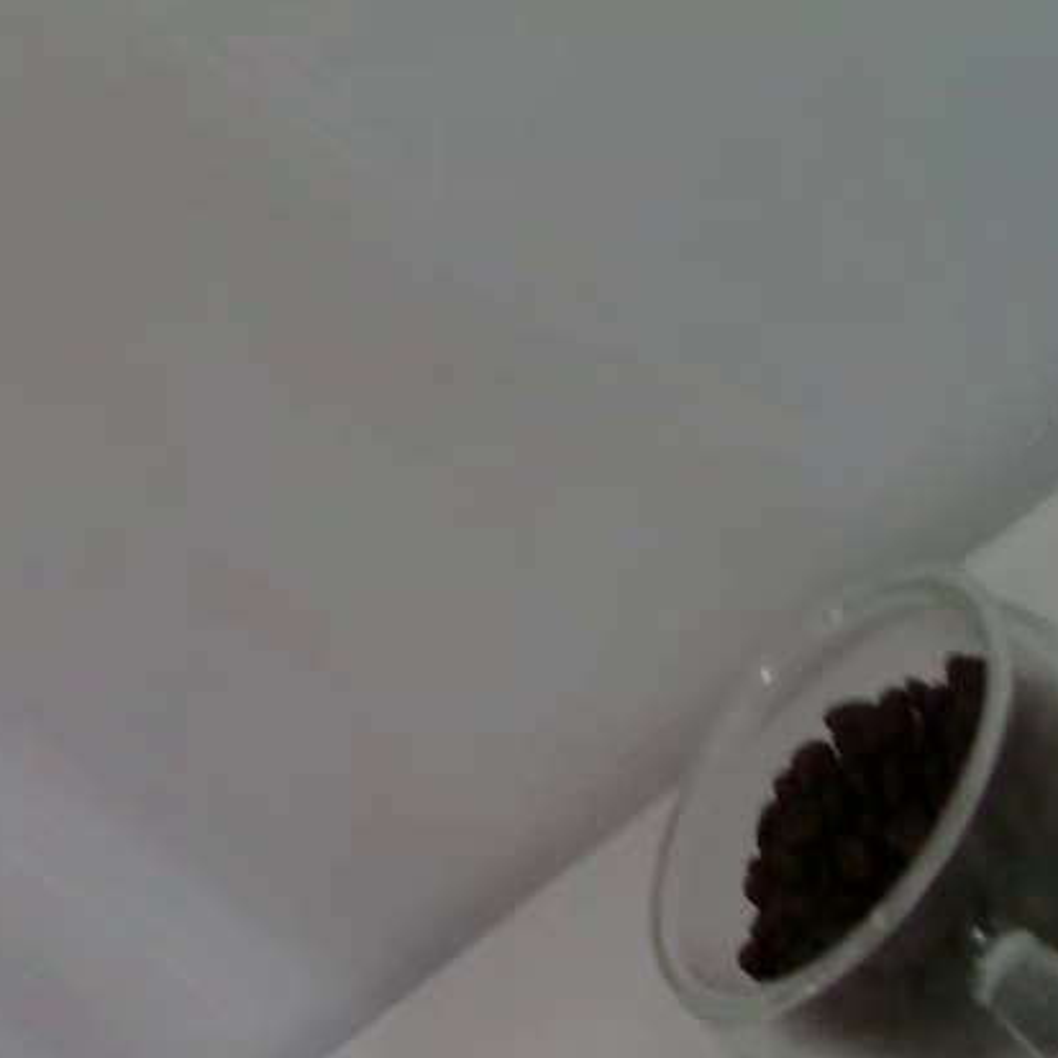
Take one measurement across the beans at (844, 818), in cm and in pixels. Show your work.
Physical span ~ 6.5 cm
Opposite edges: (740, 965), (962, 654)
Apparent span = sqrt((962 - 740)**2 + (965 - 654)**2) = 382 px
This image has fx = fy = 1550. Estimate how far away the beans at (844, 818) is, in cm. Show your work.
Depth = focal length * physical span / apparent span = 1550 * 6.5 / 382 = 26.4 cm
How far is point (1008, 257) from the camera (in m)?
0.384
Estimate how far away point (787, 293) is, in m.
0.399
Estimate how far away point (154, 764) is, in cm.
54.9
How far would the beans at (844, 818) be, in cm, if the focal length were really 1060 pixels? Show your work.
Depth = focal length * physical span / apparent span = 1060 * 6.5 / 382 = 18.0 cm
